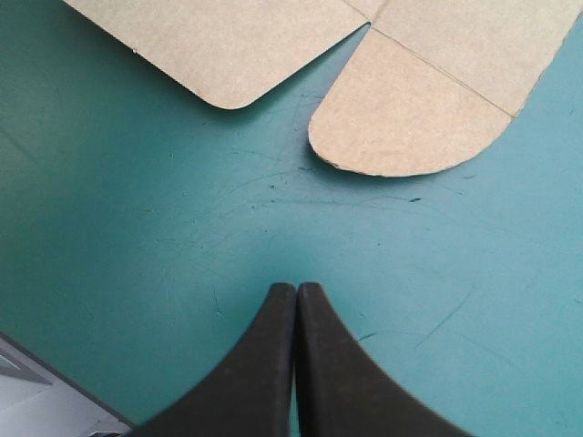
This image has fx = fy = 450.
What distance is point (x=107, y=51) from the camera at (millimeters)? 264 millimeters.
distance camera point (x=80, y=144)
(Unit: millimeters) Approximately 259 millimeters.
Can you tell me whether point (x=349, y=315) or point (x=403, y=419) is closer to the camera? Going with point (x=403, y=419).
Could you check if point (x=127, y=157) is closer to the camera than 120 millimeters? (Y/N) N
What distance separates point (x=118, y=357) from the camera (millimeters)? 247 millimeters from the camera.
